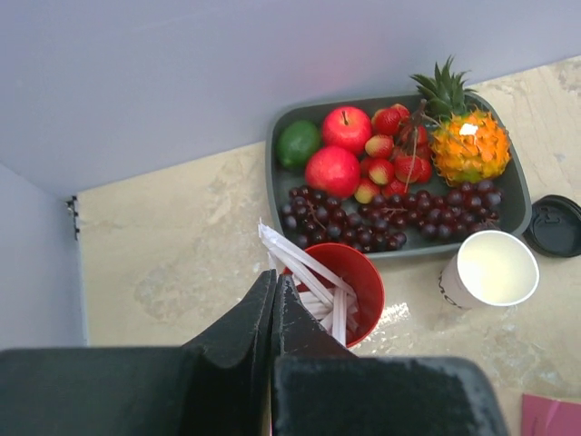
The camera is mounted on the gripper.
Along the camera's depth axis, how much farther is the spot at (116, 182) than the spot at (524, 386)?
Around 4.9 inches
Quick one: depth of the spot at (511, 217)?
Around 19.3 inches
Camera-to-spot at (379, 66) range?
Around 20.6 inches
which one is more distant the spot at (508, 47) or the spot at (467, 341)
The spot at (508, 47)
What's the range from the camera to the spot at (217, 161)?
Around 22.8 inches
